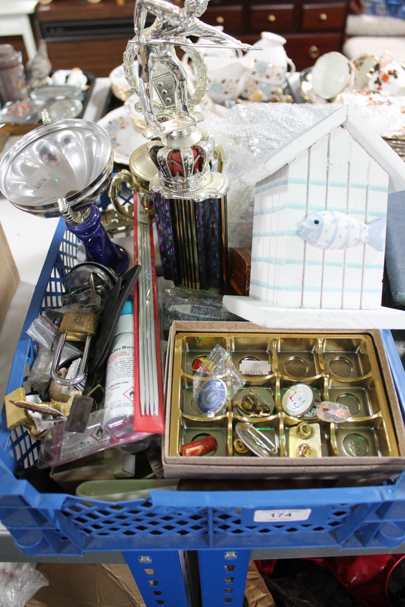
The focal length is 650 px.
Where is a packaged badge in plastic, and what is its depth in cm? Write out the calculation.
Position in the image: (214, 382)
Edges: (207, 416), (222, 347)
Apparent size = √((222 − 207)² + (416 − 347)²) = 71 px
Physical size ≈ 6.5 cm
Depth = focal length × physical size ÷ apparent size = 650 × 6.5 ÷ 71 = 59.5 cm
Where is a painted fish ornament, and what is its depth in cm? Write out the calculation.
Position in the image: (341, 231)
Edges: (301, 227), (383, 234)
Apparent size = √((383 − 301)² + (234 − 227)²) = 82 px
Physical size ≈ 6.9 cm
Depth = focal length × physical size ÷ apparent size = 650 × 6.9 ÷ 82 = 54.7 cm
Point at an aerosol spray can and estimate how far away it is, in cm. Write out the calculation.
Position in the image: (120, 378)
Edges: (117, 437), (128, 300)
Apparent size = √((128 − 117)² + (437 − 300)²) = 137 px
Physical size ≈ 12.1 cm
Depth = focal length × physical size ÷ apparent size = 650 × 12.1 ÷ 137 = 57.4 cm
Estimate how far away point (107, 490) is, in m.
0.544
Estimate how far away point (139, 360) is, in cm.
58.6
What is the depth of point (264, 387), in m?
0.611
